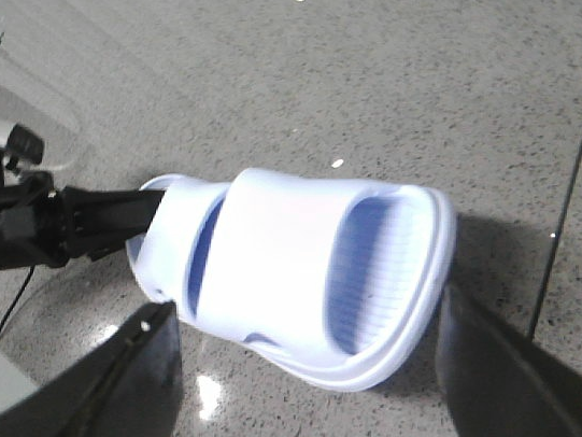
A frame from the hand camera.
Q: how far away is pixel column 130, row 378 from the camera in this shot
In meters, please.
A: 0.090
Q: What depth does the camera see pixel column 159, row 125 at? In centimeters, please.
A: 54.9
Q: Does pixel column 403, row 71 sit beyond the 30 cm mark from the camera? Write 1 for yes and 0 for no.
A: 1
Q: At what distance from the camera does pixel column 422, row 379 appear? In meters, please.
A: 0.276
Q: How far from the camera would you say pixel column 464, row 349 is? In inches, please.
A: 3.9
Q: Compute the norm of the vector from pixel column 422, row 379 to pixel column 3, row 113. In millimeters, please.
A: 804
